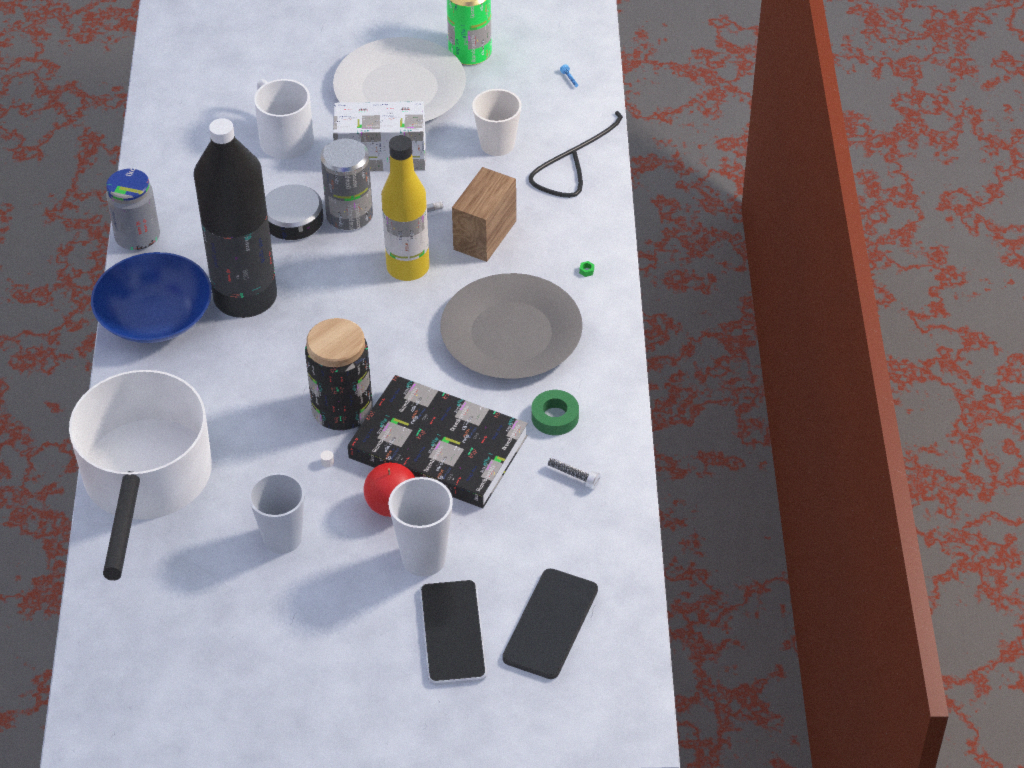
[request] Planning a pinch grasp: is the bottle at (404, 215) narrower than the 0.1 m finger gap? Reply YES or NO.
[reply] YES.
[request] Could you tell me the width of the cup at (421, 523) in metres?
[reply] 0.07 m.
[request] Along the viewing direction, how far away is the bottle at (404, 215) in metres?
[reply] 3.01 m.
[request] is the jar at (132, 209) over 0.04 m wide
Reply YES or NO.
[reply] YES.
[request] Need depth of the jar at (132, 209) from the camera. (in metres)
[reply] 3.08 m.
